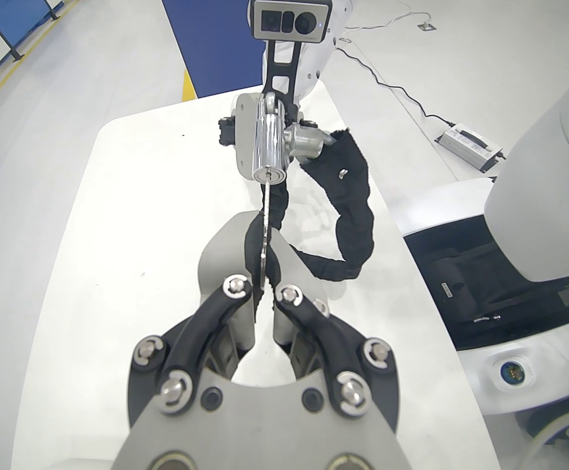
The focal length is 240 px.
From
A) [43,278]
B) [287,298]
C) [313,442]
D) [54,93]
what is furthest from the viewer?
[54,93]

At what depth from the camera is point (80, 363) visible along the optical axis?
0.996 feet

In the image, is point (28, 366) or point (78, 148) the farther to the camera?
point (78, 148)

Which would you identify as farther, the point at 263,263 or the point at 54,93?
the point at 54,93

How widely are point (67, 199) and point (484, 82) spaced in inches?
109.02

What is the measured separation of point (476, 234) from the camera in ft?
2.288

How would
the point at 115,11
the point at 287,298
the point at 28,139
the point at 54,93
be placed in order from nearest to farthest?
the point at 287,298 → the point at 28,139 → the point at 54,93 → the point at 115,11

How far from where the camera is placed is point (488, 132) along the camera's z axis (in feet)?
4.350

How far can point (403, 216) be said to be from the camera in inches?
27.66

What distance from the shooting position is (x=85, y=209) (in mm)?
439

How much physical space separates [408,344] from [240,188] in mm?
352

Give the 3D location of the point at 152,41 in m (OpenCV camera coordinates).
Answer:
(-1.370, -2.017, 2.230)

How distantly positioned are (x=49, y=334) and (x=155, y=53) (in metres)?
2.760

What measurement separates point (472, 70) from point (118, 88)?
273.8cm

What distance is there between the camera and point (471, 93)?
1490 millimetres

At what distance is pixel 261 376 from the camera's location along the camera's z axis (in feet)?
0.952

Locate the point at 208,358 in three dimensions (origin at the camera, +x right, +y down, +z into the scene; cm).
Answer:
(-2.3, 3.7, 6.9)

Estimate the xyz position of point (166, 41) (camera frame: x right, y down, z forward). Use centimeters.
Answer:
(-118.6, -195.9, 218.8)

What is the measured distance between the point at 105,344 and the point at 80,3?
6200 mm

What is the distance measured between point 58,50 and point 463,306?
456.0 centimetres

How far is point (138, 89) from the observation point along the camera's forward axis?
5.940 feet

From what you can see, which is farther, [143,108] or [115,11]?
[115,11]

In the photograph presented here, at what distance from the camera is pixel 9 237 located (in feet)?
3.920
